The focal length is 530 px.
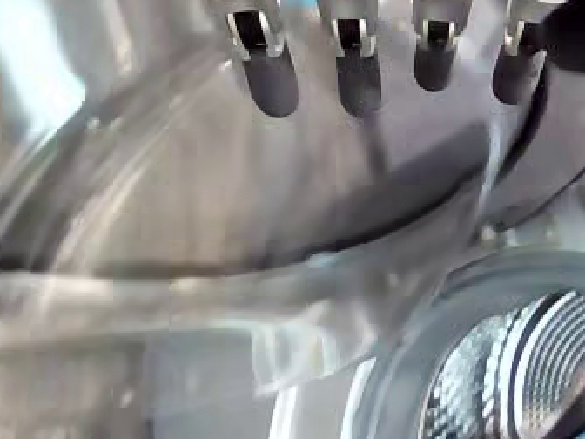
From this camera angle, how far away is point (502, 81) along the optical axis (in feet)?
0.46

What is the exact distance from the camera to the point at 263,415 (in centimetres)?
46.2

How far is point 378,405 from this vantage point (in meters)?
0.46

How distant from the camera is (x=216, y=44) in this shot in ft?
1.12

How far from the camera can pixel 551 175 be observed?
0.34 metres

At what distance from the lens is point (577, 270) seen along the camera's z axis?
357 millimetres

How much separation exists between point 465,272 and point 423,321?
5.8 cm

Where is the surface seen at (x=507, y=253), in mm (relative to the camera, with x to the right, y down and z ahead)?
(166, 28, 386)

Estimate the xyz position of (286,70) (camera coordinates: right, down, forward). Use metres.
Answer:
(-0.002, -0.043, 0.152)

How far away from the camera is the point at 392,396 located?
0.45 metres

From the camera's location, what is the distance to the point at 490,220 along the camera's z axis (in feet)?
1.24

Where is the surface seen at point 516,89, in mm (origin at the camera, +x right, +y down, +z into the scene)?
(64, -38, 140)

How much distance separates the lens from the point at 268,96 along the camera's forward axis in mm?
159

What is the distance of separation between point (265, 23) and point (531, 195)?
29.6 centimetres
